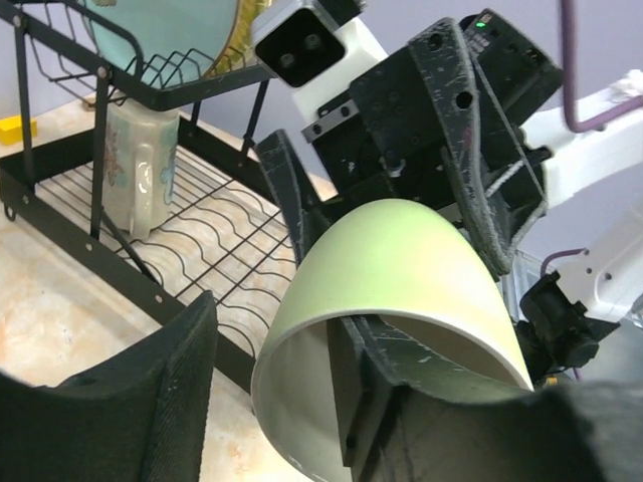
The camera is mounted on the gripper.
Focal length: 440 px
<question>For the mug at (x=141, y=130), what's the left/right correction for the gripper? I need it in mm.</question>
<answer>141 millimetres to the left.</answer>
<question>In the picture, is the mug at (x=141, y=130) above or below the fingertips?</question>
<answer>Above.</answer>
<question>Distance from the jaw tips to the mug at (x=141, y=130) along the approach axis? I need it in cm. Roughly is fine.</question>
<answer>29 centimetres.</answer>
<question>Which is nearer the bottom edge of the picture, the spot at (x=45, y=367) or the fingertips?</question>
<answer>The spot at (x=45, y=367).</answer>
